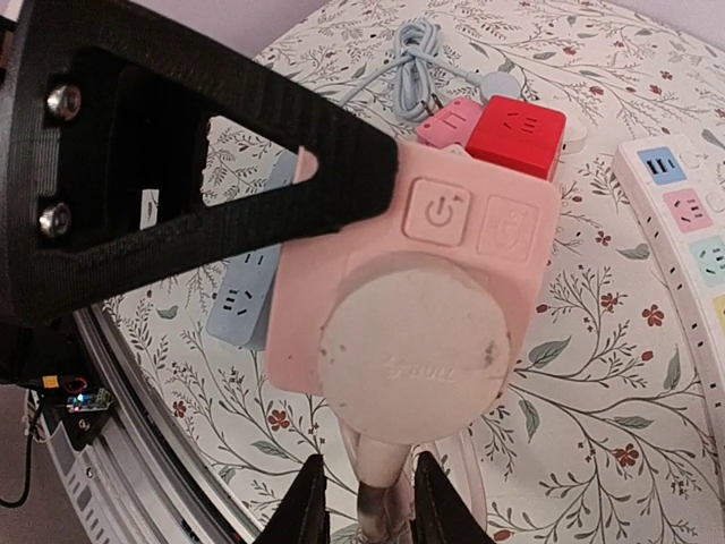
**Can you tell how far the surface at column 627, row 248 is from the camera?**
Approx. 23.9 cm.

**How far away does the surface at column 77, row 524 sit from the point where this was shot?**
Approx. 24.3 cm.

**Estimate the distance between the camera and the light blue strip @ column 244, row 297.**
Approx. 27.2 cm.

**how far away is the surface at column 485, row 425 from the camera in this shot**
Approx. 21.8 cm.

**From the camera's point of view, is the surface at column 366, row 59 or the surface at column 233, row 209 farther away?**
The surface at column 366, row 59.

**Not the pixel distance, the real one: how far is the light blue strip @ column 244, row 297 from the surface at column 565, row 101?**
Approx. 32.0 cm.

